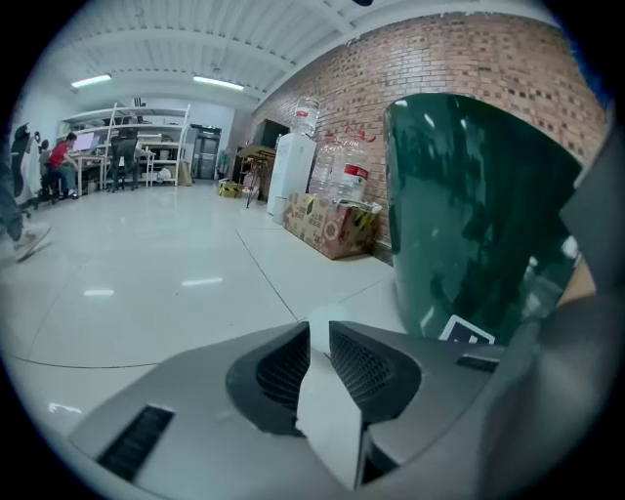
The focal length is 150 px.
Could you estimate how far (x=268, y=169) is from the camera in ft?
8.053

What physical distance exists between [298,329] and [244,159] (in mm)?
3385

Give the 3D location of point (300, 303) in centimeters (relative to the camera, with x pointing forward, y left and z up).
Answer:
(43.8, 4.6, -17.8)

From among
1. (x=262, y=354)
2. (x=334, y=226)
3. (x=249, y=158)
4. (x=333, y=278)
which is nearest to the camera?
(x=262, y=354)

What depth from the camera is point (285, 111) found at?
6.655 feet

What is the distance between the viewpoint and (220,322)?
11.67 inches

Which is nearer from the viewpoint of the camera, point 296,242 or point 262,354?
point 262,354

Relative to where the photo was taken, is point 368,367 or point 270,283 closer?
point 368,367

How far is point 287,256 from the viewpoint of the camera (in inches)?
28.83

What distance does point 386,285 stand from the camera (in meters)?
0.628

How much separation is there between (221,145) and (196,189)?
4720 millimetres

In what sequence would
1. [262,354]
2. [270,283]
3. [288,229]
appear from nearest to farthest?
[262,354]
[270,283]
[288,229]

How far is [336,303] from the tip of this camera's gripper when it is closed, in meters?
0.381

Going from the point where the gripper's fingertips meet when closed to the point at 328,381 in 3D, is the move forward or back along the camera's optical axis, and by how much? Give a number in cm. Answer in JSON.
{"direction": "forward", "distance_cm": 12.0}

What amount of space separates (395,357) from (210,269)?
609mm

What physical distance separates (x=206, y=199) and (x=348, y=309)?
226.4 cm

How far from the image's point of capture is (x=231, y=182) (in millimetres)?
2380

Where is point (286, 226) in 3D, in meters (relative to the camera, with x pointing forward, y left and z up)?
(1.185, 0.233, 0.160)

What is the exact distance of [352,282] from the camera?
60.9cm

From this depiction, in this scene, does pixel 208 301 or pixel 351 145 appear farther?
pixel 351 145

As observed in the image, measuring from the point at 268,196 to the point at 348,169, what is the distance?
6.625ft

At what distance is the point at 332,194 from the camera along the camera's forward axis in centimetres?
98.3

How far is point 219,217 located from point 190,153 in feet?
14.538

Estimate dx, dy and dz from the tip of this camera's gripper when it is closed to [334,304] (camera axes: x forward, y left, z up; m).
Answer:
(0.342, -0.053, -0.134)

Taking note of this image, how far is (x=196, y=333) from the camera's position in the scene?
0.248m

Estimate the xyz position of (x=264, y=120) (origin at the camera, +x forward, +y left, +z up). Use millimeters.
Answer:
(1690, 736, 1804)

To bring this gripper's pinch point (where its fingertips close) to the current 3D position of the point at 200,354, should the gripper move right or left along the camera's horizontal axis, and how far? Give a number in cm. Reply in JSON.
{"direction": "left", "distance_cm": 6.5}
